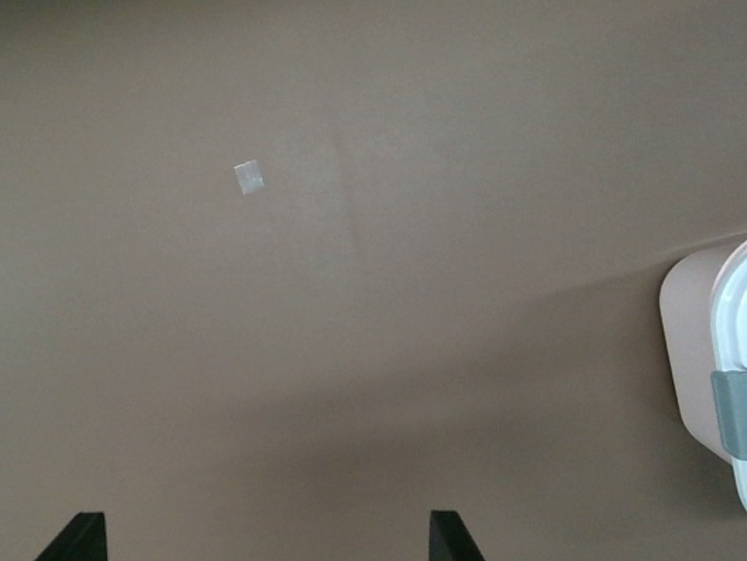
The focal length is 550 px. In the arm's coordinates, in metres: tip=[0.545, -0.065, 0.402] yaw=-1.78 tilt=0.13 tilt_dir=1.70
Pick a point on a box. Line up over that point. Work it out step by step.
Box: pixel (695, 339)
Going straight down, the gripper lands at: (339, 332)
Gap right in the picture ≈ 0.283 m
Gap up in the picture ≈ 0.006 m
Picture right, in the arm's axes = (cos(yaw), sin(yaw)) = (cos(-1.78), sin(-1.78)) = (-0.208, -0.978)
Picture up, in the arm's axes = (-sin(yaw), cos(yaw)) = (0.978, -0.208)
Move = gap right × picture right + gap up × picture up = 0.283 × (-0.208, -0.978) + 0.006 × (0.978, -0.208) = (-0.053, -0.278) m
New position = tip + move = (0.545, -0.065) + (-0.053, -0.278) = (0.492, -0.343) m
Distance to move = √((-0.053)² + (-0.278)²) = 0.283 m
Lined up already (within 0.02 m)? 0.283 ≥ 0.02, so no
